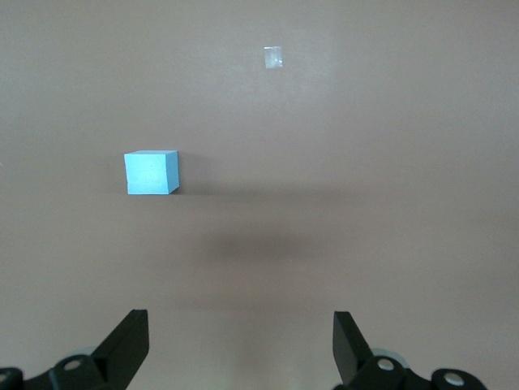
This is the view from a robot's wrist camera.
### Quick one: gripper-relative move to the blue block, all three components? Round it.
left by 15 cm / up by 8 cm / forward by 30 cm

